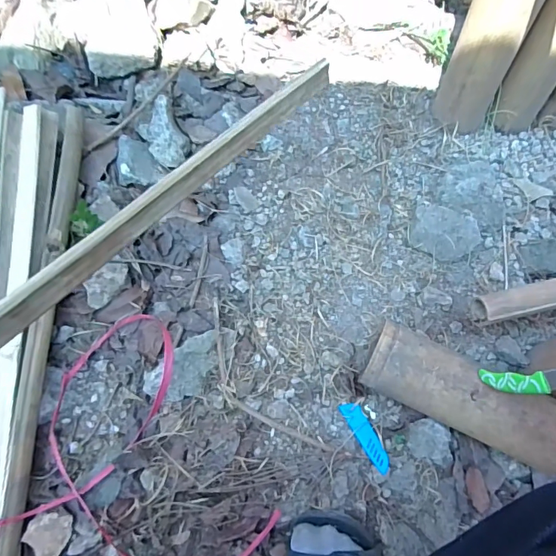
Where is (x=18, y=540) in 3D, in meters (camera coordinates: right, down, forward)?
(-0.288, 0.294, 0.515)

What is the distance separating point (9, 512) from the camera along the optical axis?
51.3cm

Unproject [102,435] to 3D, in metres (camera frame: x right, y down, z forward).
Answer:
(-0.224, 0.205, 0.588)

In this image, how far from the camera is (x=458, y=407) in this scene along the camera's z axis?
505 millimetres

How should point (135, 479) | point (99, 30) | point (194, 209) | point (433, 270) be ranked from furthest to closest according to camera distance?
point (99, 30) → point (194, 209) → point (433, 270) → point (135, 479)

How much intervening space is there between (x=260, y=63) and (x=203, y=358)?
21.97 inches

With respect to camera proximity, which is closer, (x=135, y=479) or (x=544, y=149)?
(x=135, y=479)

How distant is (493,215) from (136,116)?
602 mm

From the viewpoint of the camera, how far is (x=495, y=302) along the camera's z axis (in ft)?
1.70

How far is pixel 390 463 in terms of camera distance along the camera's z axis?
0.55m

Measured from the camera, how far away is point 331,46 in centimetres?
85.3

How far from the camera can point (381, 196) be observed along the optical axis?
2.304 ft

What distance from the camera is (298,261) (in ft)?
2.22

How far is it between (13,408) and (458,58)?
75.2 centimetres

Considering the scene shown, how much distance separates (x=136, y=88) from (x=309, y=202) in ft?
1.20

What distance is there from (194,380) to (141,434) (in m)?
0.09

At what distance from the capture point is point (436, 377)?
1.690 ft

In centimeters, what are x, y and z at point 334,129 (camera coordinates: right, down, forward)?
(10.1, -25.6, 76.6)

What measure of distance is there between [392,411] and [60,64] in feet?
2.61

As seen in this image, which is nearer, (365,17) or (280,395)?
(280,395)

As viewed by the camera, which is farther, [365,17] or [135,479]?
[365,17]

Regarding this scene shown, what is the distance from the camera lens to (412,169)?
72.3 centimetres

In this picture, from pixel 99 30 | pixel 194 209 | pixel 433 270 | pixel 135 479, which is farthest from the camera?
pixel 99 30
